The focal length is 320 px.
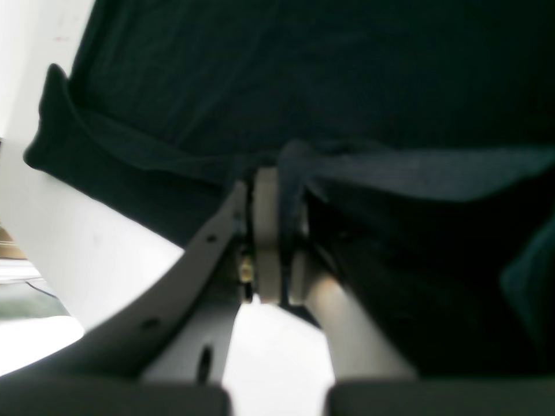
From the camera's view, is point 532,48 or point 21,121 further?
point 21,121

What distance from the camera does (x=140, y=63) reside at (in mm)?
390

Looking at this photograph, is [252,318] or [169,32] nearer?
[252,318]

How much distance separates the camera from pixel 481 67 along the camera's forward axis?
7.31 inches

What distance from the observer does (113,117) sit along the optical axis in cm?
40.0

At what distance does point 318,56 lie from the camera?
24.7 centimetres

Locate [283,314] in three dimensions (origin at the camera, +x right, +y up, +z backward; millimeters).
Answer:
(4, -78, -233)

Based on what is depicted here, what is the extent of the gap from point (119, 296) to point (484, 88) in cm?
36.3

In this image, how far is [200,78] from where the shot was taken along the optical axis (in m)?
0.317

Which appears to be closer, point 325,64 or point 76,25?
point 325,64

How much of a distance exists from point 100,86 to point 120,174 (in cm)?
16.7

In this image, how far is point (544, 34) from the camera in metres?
0.171

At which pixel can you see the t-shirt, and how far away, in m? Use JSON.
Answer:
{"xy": [370, 70], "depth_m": 0.223}

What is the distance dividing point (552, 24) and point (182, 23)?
0.332 meters

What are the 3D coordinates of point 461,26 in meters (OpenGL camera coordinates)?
(0.114, 0.113, -0.196)

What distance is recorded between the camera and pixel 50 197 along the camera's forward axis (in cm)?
47.3

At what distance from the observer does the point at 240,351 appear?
24.7cm

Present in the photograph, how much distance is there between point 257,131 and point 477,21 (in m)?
0.167
